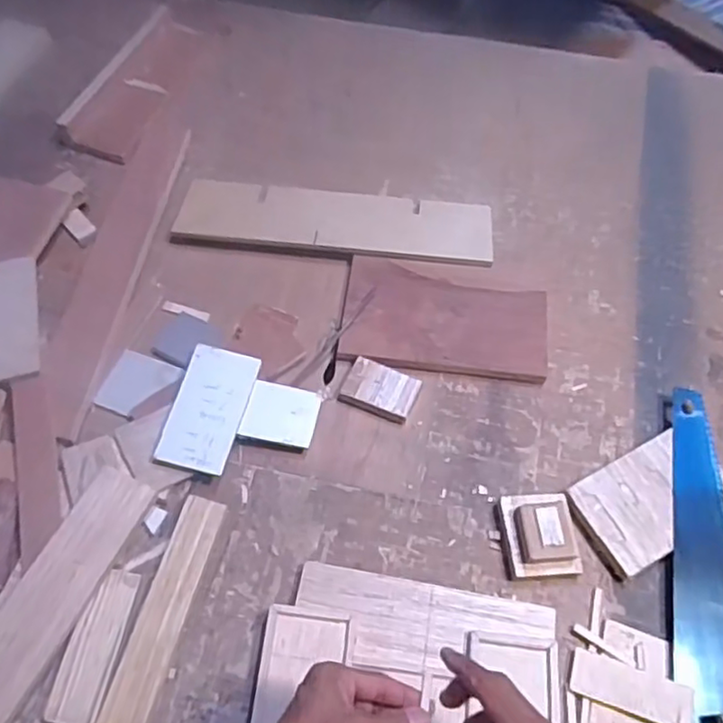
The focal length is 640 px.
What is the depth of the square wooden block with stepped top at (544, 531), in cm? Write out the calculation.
Endpoints: (500, 536), (575, 536)
Real size ≈ 7.5 cm
Size in the image = 575 - 500 = 75 px
Depth = focal length · real size / size in the image = 640 · 7.5 / 75 = 64.0 cm
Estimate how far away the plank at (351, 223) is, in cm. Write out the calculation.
Endpoints: (180, 209), (493, 237)
Real size ≈ 41.1 cm
Size in the image = √((493 - 180)² + (237 - 209)²) = 314 px
Depth = focal length · real size / size in the image = 640 · 41.1 / 314 = 83.8 cm
